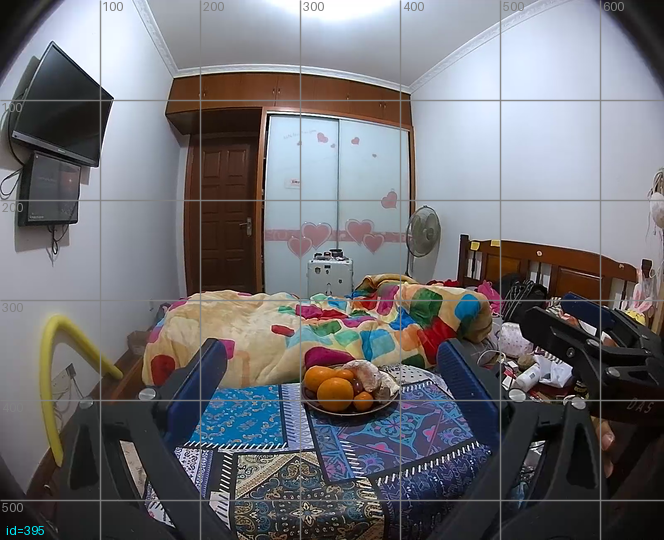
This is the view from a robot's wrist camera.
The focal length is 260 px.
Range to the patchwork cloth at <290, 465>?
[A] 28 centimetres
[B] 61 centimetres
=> [A]
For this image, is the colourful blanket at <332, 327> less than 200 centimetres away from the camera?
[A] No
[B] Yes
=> [B]
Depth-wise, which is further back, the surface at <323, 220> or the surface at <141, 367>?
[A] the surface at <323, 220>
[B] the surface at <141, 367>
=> [A]
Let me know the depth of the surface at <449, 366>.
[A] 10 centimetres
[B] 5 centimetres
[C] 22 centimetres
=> [A]
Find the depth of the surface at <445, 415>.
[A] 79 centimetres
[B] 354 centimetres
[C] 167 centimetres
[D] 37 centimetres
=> [D]
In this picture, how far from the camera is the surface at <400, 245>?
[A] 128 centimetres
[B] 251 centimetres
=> [B]
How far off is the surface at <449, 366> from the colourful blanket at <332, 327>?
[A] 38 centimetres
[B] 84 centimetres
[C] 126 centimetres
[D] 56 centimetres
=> [B]
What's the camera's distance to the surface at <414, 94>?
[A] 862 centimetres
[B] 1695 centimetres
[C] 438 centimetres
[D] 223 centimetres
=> [D]
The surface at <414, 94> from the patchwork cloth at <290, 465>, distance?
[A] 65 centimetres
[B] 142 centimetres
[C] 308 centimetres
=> [C]
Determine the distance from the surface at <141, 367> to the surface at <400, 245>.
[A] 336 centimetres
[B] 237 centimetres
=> [B]
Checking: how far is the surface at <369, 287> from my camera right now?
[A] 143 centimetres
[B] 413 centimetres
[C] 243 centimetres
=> [A]
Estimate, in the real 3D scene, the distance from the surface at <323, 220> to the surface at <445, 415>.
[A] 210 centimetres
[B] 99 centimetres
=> [A]
